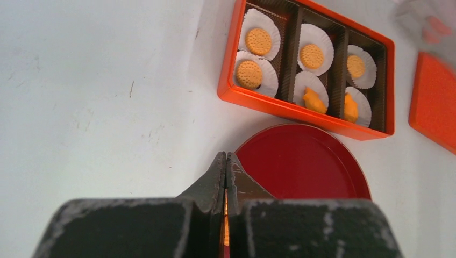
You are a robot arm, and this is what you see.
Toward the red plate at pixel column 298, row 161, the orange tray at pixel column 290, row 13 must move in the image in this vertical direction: down.
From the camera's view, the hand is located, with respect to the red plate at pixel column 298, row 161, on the left.
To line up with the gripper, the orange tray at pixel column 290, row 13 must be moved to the left in this image.
